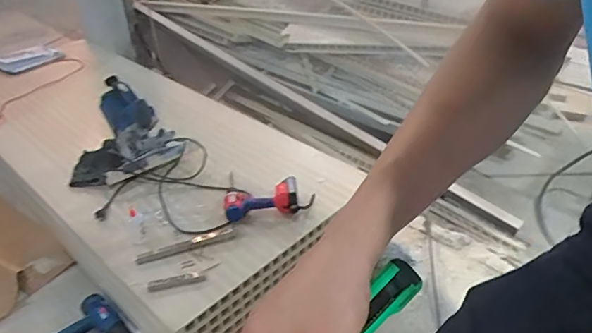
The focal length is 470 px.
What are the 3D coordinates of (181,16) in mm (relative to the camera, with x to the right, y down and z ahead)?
(-601, -786, 2456)

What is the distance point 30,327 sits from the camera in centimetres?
145.2

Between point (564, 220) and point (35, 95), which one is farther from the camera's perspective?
point (35, 95)

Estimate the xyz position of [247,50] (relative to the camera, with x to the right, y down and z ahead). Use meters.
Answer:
(-0.272, -0.644, 2.598)

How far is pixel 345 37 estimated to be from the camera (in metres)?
2.24

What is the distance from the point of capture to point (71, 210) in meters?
1.49

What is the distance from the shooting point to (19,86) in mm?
2491

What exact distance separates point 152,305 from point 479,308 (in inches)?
36.39

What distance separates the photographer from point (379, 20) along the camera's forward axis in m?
2.24

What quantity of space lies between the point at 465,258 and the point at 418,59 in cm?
87.8

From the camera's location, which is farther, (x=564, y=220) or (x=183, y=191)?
(x=564, y=220)

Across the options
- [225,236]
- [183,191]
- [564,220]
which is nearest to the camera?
[225,236]

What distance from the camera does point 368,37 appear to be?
221.1cm

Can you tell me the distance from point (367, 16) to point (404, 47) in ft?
1.03

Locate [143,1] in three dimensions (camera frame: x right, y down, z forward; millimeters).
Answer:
(-793, -859, 2430)

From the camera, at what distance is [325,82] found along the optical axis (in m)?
2.25

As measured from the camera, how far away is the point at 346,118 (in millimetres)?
2221

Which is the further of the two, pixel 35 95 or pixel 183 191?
pixel 35 95

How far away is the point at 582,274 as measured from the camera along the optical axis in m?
0.46

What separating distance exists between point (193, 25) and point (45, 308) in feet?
5.15

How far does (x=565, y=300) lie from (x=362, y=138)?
5.703 ft

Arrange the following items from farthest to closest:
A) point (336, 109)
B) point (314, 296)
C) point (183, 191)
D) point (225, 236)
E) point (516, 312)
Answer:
point (336, 109) > point (183, 191) > point (225, 236) > point (516, 312) > point (314, 296)

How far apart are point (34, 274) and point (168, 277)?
0.62 meters
